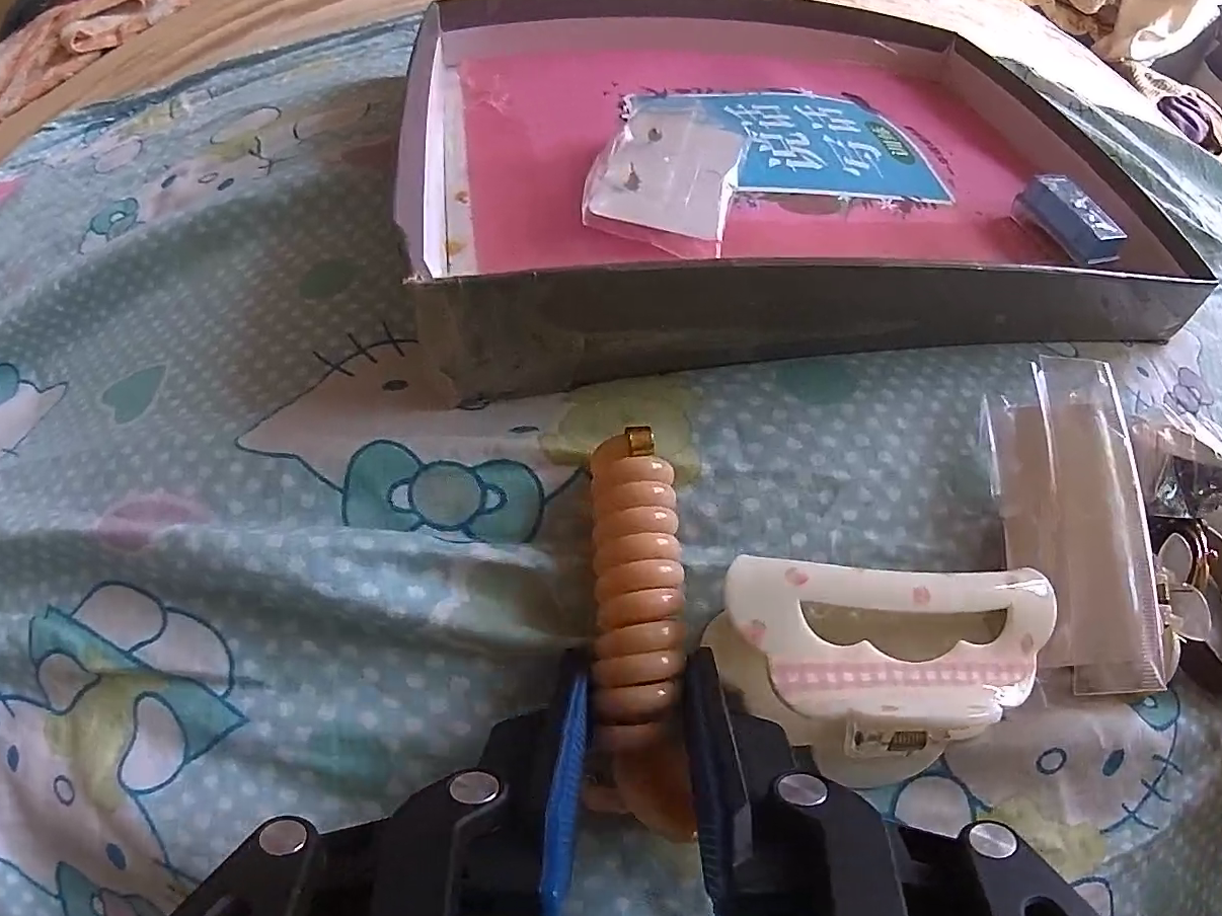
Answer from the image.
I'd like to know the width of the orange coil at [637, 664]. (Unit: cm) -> 1.6 cm
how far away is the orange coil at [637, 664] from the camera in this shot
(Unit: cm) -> 10.8 cm
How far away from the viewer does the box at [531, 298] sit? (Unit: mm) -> 120 mm
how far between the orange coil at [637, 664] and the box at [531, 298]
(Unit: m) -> 0.074 m
